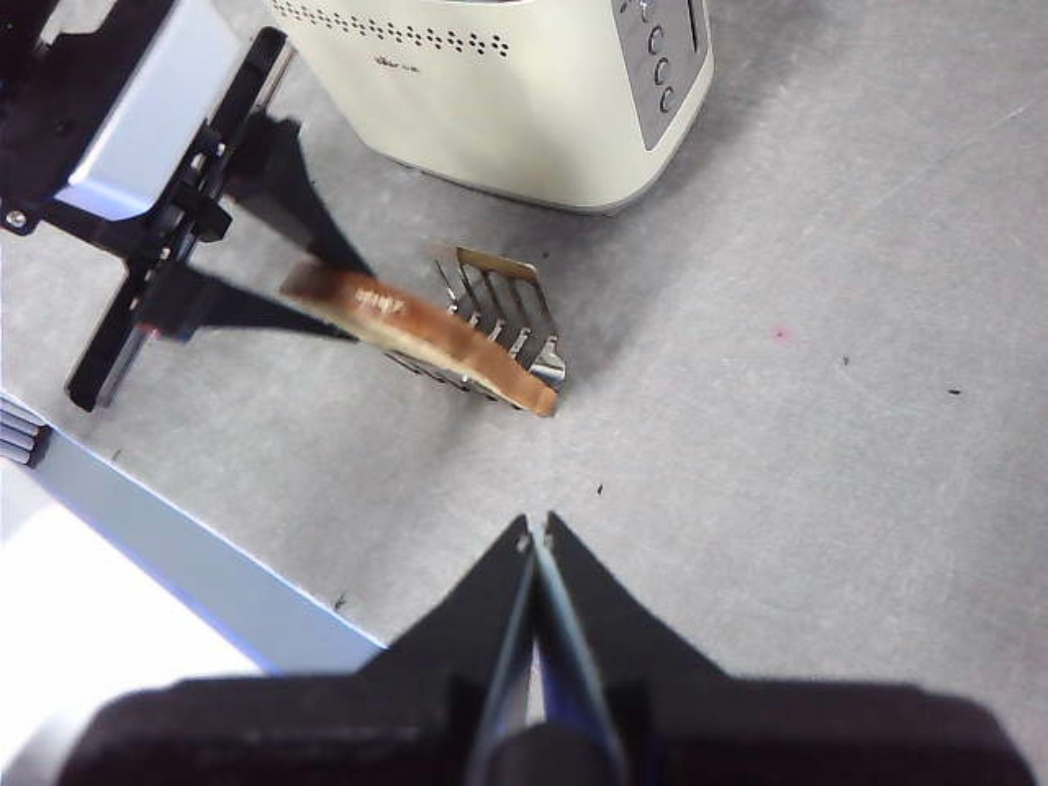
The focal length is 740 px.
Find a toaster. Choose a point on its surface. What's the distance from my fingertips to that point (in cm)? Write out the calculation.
Where the fingertips would meet: pixel (542, 567), depth ≈ 12.3 cm
Toaster: pixel (551, 102), depth ≈ 38.2 cm
Ahead = object depth − fingertip depth = 38.2 − 12.3 = 25.9 cm
Right of the fingertips ≈ 0.6 cm
Down from the fingertips ≈ -17.8 cm
Straight-line distance = √(ahead² + right² + down²) = √(25.9² + 0.6² + (-17.8)²) = 31.4 cm
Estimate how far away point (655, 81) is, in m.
0.40
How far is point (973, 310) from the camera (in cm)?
38.5
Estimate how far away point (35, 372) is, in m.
0.57
